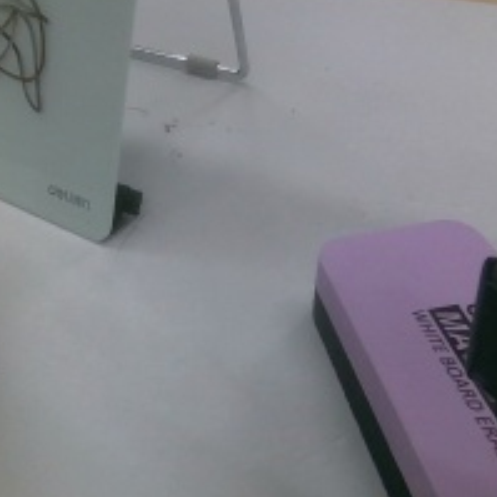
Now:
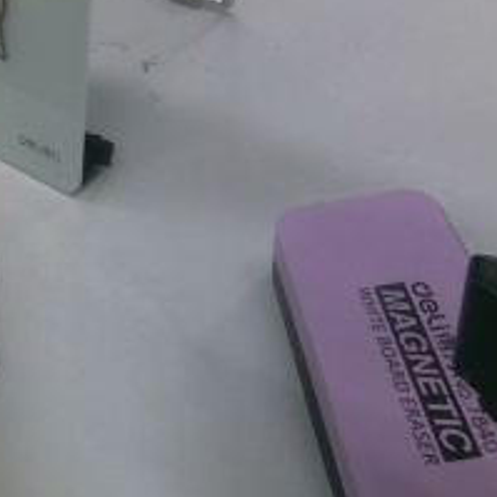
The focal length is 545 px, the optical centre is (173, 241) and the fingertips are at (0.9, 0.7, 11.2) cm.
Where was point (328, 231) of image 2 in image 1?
[373, 257]
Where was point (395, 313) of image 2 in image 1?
[454, 334]
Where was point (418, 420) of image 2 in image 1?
out of view
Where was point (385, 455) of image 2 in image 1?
[470, 476]
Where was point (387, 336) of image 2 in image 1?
[450, 356]
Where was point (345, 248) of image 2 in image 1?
[393, 273]
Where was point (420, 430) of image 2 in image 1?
out of view
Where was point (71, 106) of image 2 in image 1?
[104, 153]
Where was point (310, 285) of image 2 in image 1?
[360, 306]
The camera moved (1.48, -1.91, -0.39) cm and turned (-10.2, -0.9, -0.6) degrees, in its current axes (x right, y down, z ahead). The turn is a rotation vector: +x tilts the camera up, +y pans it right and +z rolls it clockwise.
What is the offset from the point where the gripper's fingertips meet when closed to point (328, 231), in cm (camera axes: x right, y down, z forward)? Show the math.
In image 1: (373, 257)
Lens distortion: small
With the camera's turn undone = (373, 257) rotated by (10.2, 0.9, 0.6) degrees = (385, 161)
Disparity in y = 161 - 231 = -70 px
Pixels from centre = 161 - 241 = -80 px
Depth = (focal length * move down - pixels from centre * move ahead) / disparity = (545 * (-1.91) - (-80) * (-0.39)) / (-70) = (-1040.95 - 31.2) / (-70) = -1072.15 / (-70) = 15.3 cm
Right of the camera = (x - centre x) * depth / focal length = (328 - 173) * 15.3 / 545 = 4.4 cm
Down from the camera = (y - centre y) * depth / focal length = (231 - 241) * 15.3 / 545 = -0.3 cm
Offset = (right, down, depth) - fingertips = (4.4, -0.3, 15.3) - (0.9, 0.7, 11.2) = (3.5, -1.0, 4.1) cm
Between the fingers? no
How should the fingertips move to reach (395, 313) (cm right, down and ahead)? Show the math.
In image 1: (454, 334)
Lens distortion: small
With the camera's turn undone = (454, 334) rotated by (10.2, 0.9, 0.6) degrees = (460, 239)
Disparity in y = 239 - 313 = -74 px
Pixels from centre = 239 - 241 = -2 px
Depth = (focal length * move down - pixels from centre * move ahead) / disparity = (545 * (-1.91) - (-2) * (-0.39)) / (-74) = (-1040.95 - 0.78) / (-74) = -1041.73 / (-74) = 14.1 cm
Right of the camera = (x - centre x) * depth / focal length = (395 - 173) * 14.1 / 545 = 5.7 cm
Down from the camera = (y - centre y) * depth / focal length = (313 - 241) * 14.1 / 545 = 1.9 cm
Offset = (right, down, depth) - fingertips = (5.7, 1.9, 14.1) - (0.9, 0.7, 11.2) = (4.8, 1.2, 2.9) cm
Between the fingers? no
